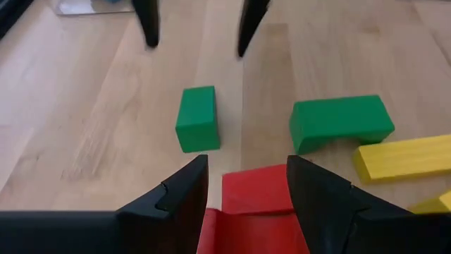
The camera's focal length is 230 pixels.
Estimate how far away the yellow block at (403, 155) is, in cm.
15.7
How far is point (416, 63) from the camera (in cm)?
20.9
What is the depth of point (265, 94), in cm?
20.5
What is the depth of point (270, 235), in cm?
13.5
